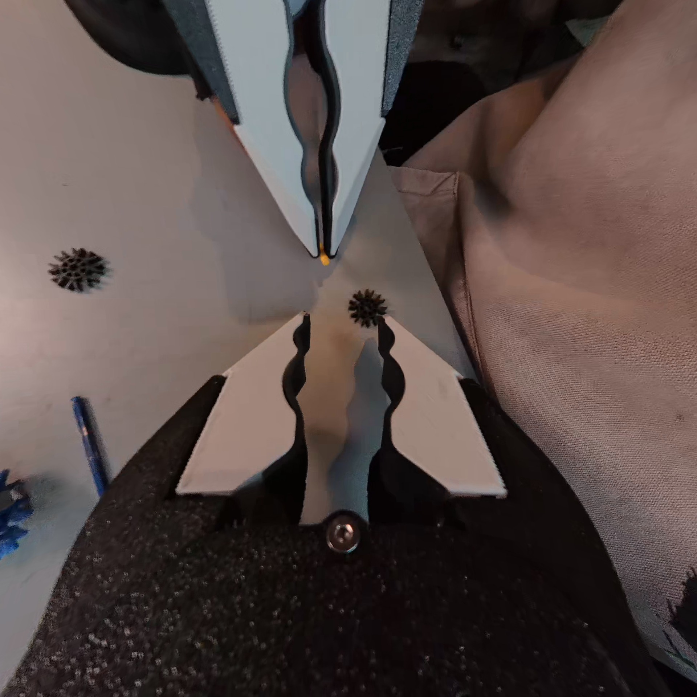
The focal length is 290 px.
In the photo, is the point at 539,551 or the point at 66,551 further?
the point at 66,551

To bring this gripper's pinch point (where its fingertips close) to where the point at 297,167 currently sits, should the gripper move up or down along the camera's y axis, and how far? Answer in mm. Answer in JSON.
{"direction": "up", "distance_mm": 64}

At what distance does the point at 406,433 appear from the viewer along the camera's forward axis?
0.076 metres

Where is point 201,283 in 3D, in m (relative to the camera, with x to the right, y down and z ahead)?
(-0.081, -0.036, 0.161)

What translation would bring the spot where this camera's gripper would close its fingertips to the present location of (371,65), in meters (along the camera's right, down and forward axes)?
(0.009, -0.095, -0.040)

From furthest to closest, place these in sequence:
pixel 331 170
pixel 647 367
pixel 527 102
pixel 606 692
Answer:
pixel 527 102
pixel 331 170
pixel 647 367
pixel 606 692

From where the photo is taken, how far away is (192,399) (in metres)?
0.086

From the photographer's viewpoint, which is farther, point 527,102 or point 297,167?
point 527,102

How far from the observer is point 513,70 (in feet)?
4.461

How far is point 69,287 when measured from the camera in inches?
5.74

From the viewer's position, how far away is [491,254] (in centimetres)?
16.4

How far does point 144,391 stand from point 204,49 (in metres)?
0.139

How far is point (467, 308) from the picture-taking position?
187 mm

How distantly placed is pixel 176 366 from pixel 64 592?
0.112m

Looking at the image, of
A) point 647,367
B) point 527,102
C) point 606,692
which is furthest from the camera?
point 527,102

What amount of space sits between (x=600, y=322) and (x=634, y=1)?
0.137 m

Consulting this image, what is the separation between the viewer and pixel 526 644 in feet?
0.133

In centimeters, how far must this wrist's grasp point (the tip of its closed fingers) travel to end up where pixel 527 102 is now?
20.1

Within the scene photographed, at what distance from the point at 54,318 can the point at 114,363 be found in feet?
0.120

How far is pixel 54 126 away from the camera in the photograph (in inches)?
6.56

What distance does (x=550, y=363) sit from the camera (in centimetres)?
13.6

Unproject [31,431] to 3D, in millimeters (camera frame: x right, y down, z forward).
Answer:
(-141, 37, 130)

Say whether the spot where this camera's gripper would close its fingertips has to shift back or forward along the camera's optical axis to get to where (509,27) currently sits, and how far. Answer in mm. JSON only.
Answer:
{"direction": "forward", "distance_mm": 1255}

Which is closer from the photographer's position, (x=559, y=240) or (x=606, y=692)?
(x=606, y=692)

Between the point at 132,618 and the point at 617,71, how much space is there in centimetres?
22.4

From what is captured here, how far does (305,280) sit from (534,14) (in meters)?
0.288

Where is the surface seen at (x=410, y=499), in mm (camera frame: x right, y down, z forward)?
(16, 38, 73)
